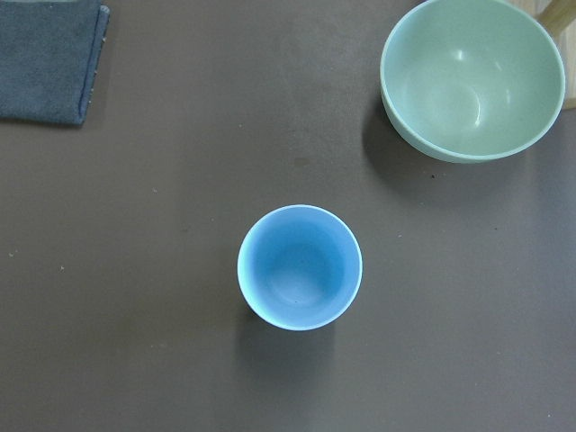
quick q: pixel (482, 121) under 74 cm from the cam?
yep
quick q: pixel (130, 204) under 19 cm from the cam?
nope
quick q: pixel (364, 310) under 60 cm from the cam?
yep
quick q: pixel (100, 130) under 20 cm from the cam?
nope
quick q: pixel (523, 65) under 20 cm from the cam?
nope
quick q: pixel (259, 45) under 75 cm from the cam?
yep
